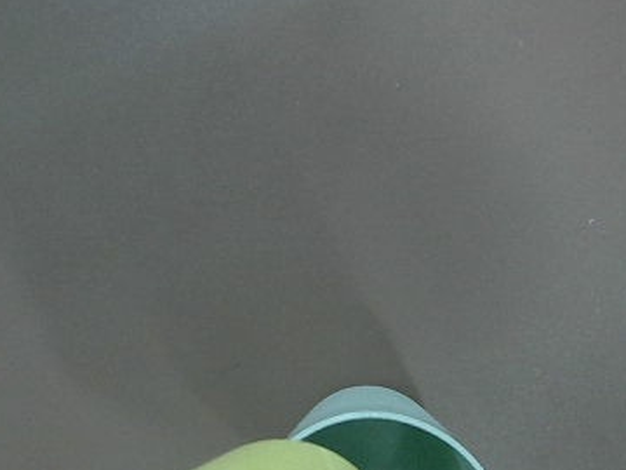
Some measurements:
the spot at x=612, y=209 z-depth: 30.6 cm
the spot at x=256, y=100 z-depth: 31.1 cm
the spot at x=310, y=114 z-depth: 31.0 cm
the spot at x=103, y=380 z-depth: 31.6 cm
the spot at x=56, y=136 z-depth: 31.4 cm
